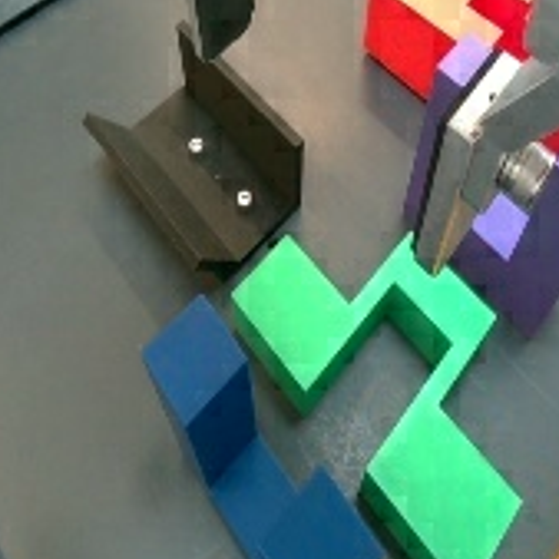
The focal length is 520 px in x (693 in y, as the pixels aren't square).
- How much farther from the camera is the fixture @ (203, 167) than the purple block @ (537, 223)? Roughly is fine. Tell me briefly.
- The fixture @ (203, 167) is farther by 95 mm.
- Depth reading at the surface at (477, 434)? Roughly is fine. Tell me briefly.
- Looks like 288 mm.
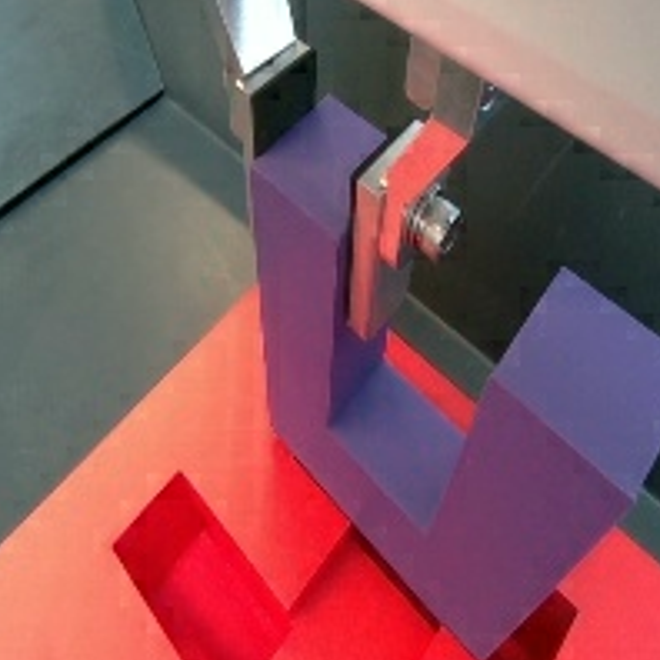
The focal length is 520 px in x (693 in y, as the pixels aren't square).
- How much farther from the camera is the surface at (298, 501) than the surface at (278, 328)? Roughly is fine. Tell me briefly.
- The surface at (298, 501) is farther by 29 mm.
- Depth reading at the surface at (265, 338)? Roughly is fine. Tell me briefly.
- Looks like 178 mm.
